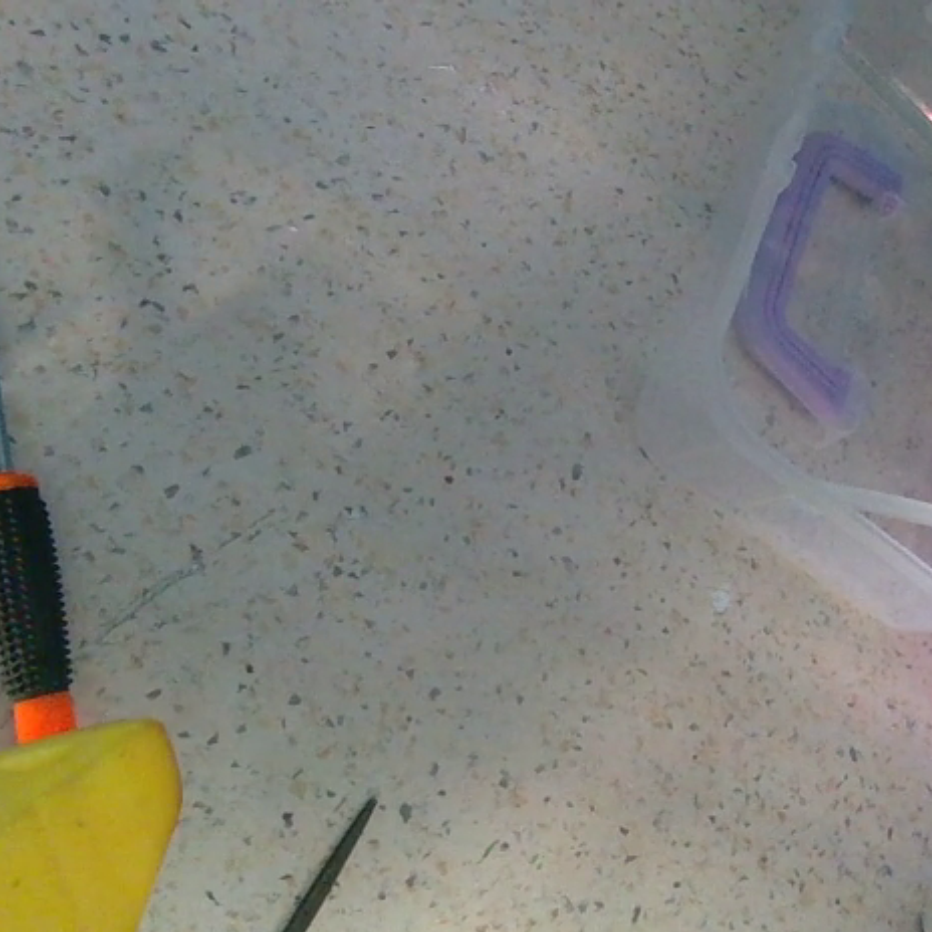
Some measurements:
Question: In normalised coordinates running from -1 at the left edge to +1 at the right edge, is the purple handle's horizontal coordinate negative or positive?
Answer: positive

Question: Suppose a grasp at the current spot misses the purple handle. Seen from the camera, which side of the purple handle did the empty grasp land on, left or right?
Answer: left

